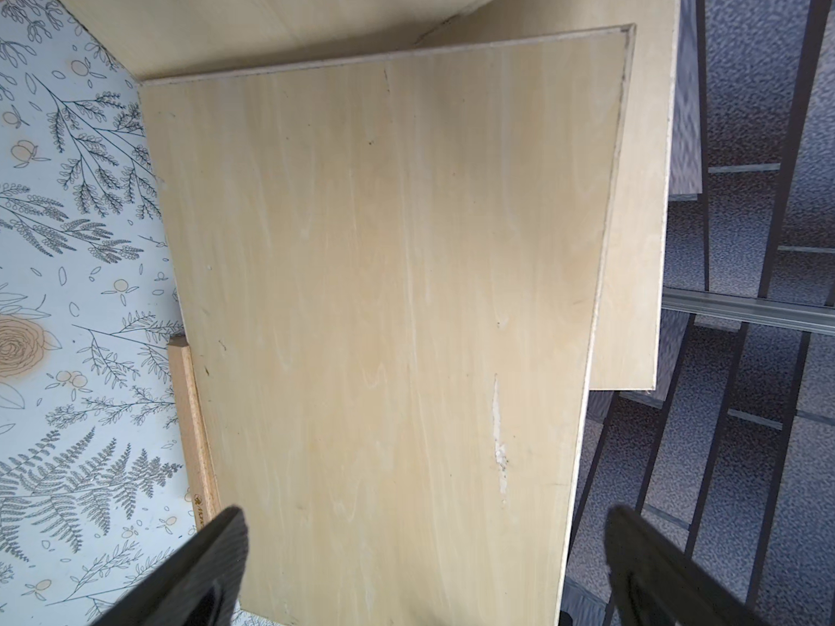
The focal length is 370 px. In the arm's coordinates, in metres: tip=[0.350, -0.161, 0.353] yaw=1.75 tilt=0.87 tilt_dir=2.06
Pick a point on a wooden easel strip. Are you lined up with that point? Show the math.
Wooden easel strip: pixel (196, 429)
Where the gripper would land, going straight down: (127, 315)
Offset right in the picture ≈ 0.025 m
Offset up in the picture ≈ -0.092 m
Picture right, in the arm's axes = (cos(yaw), sin(yaw)) = (cos(1.75), sin(1.75)) = (-0.178, 0.984)
Picture up, in the arm's axes = (-sin(yaw), cos(yaw)) = (-0.984, -0.178)
Move = offset right × picture right + offset up × picture up = 0.025 × (-0.178, 0.984) + (-0.092) × (-0.984, -0.178) = (0.086, 0.041) m
Target = tip + move = (0.350, -0.161) + (0.086, 0.041) = (0.436, -0.120) m
Distance to move = √(0.086² + 0.041²) = 0.095 m
Lined up (within 0.02 m)? 0.095 ≥ 0.02, so no
